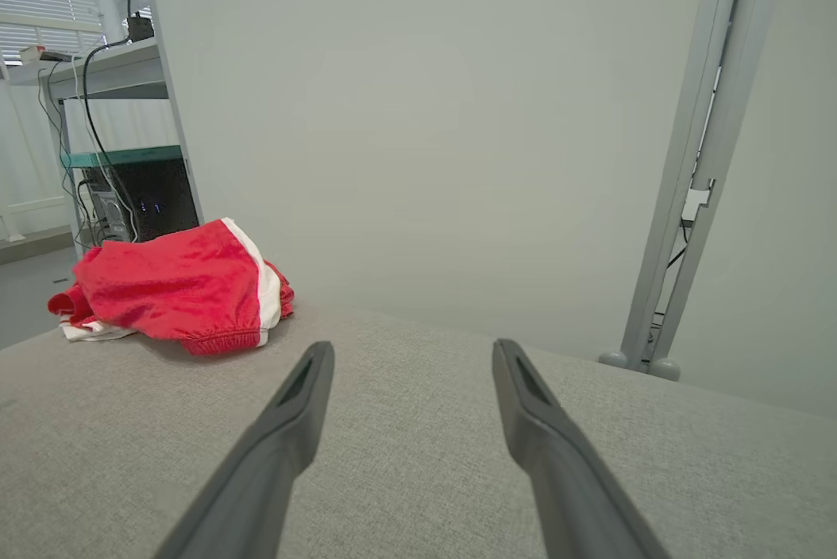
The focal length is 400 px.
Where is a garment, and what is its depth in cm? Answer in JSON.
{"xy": [174, 290], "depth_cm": 39.7}
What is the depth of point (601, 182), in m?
0.53
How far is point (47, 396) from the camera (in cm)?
31.0
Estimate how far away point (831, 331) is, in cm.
45.9
